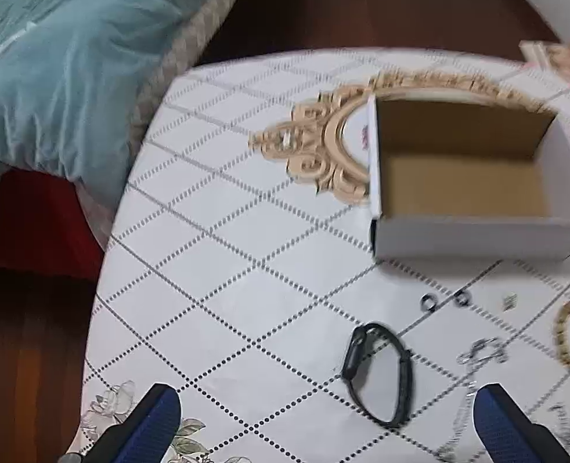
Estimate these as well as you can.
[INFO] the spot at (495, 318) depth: 0.240 m
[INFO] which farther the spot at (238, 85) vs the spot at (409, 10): The spot at (409, 10)
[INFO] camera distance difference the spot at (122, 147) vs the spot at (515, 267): 0.135 m
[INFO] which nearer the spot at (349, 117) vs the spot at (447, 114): The spot at (447, 114)
